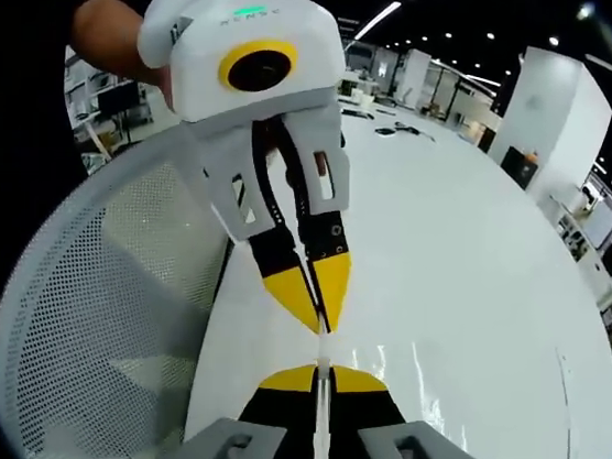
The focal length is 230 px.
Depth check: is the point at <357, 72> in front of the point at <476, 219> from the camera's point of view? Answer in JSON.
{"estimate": false}
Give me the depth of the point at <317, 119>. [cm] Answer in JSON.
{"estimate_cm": 9.8}
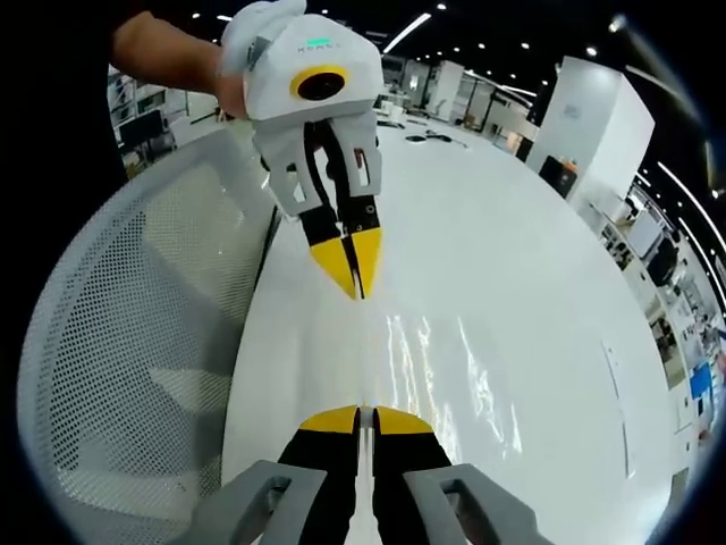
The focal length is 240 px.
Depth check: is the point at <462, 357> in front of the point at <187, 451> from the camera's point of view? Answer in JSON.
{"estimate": false}
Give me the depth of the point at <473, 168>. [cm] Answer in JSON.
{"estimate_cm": 67.4}
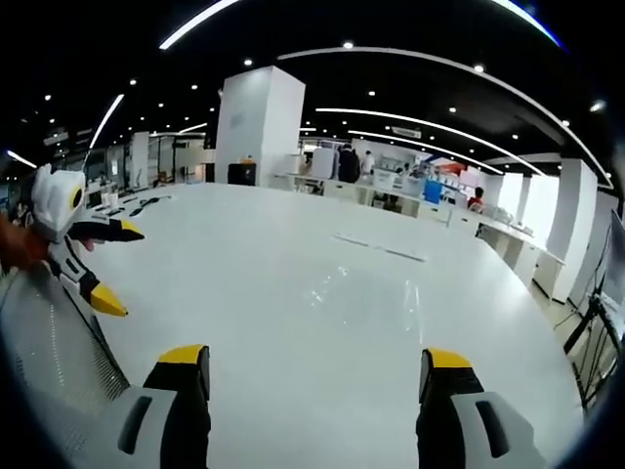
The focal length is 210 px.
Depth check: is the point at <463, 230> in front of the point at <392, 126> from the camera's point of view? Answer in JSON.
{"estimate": true}
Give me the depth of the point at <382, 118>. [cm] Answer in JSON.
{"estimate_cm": 433.2}
